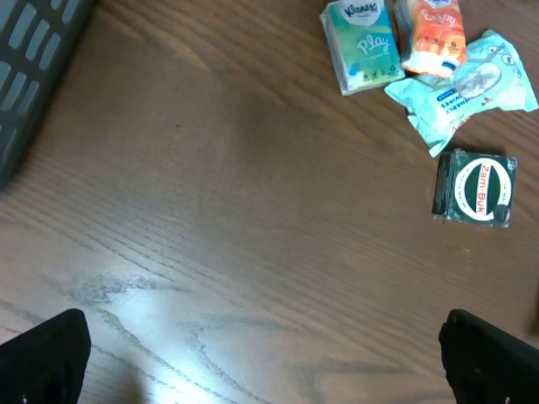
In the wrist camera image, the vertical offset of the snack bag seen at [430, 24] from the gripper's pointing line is 73 millimetres up.
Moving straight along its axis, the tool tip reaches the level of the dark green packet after 229 millimetres.
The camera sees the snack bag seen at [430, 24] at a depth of 288 millimetres.
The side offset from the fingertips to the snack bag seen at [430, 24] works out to 134 millimetres to the right.
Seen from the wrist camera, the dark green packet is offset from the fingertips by 190 millimetres to the right.
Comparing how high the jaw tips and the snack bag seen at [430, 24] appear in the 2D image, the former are lower.
